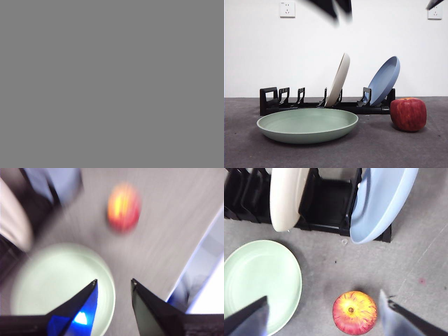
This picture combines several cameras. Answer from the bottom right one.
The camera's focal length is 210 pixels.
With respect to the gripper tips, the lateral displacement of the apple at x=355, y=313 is 4.6 centimetres right.
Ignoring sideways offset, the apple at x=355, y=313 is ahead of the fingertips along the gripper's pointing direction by 16.1 centimetres.
